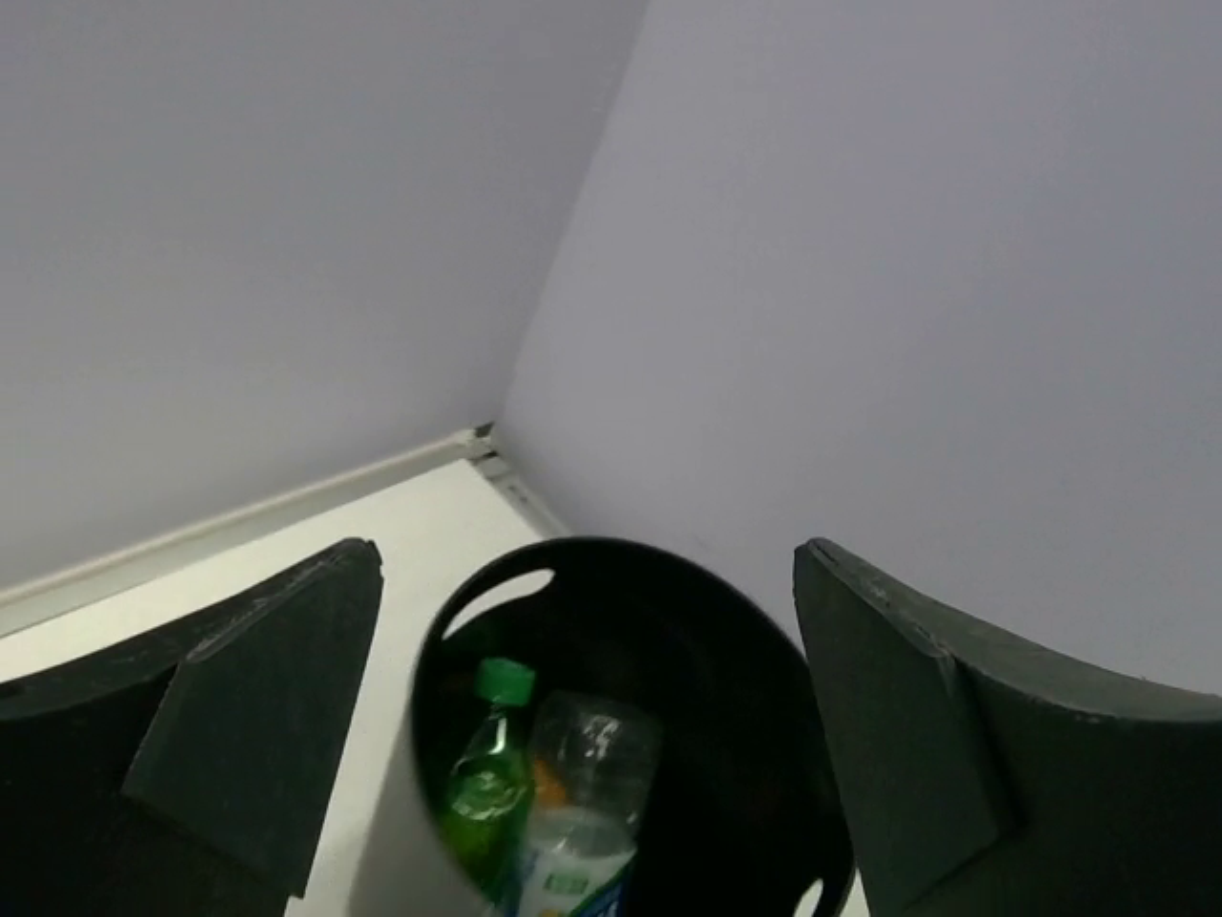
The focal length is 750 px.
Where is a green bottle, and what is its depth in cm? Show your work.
Location: (489, 788)
Endpoints: (453, 768), (532, 789)
Apparent span = √((532 − 453)² + (789 − 768)²) = 82 px
Physical span ≈ 4.1 cm
Depth = focal length × physical span / apparent span = 750 × 4.1 / 82 = 37.5 cm
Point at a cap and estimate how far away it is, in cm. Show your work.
Location: (503, 679)
Endpoints: (476, 676), (531, 686)
Apparent span = √((531 − 476)² + (686 − 676)²) = 56 px
Physical span ≈ 2.8 cm
Depth = focal length × physical span / apparent span = 750 × 2.8 / 56 = 37.5 cm
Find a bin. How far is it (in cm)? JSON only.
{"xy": [634, 625], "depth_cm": 40.4}
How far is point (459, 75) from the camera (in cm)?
45.8
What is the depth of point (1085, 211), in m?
0.400
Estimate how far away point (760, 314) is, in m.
0.545
